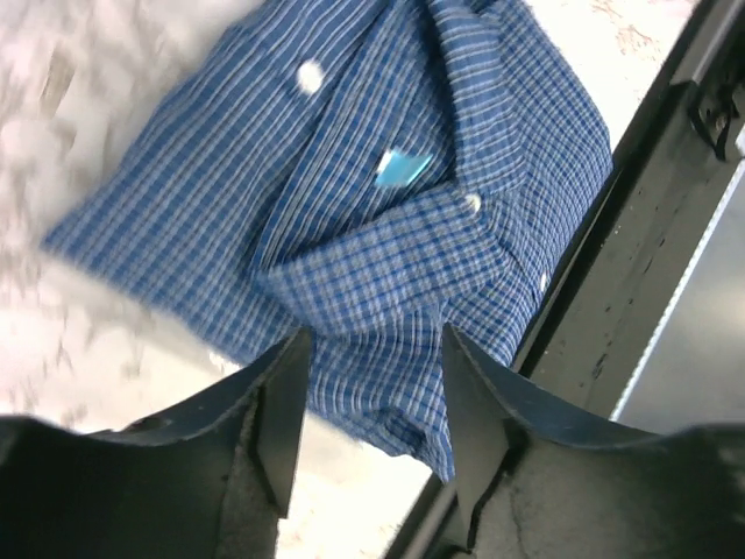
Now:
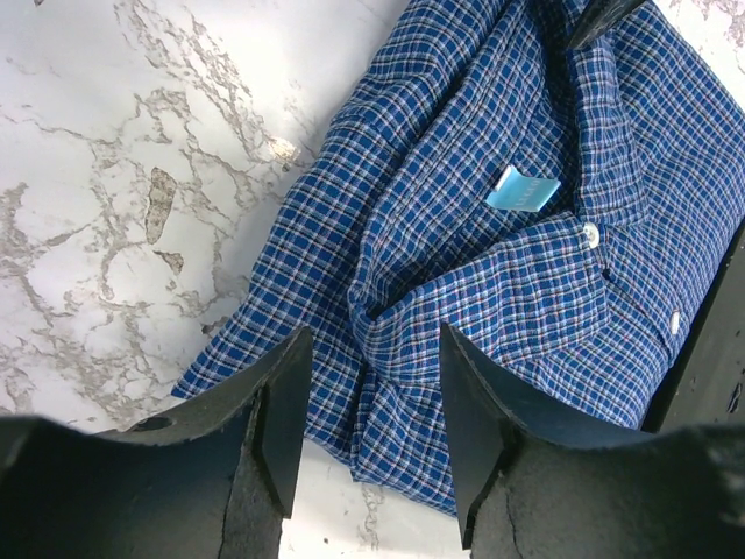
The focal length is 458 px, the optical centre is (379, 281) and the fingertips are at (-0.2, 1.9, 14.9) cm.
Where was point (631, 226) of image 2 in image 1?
[509, 192]
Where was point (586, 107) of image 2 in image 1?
[459, 99]
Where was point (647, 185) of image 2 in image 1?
[523, 155]
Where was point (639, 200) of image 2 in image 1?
[516, 168]
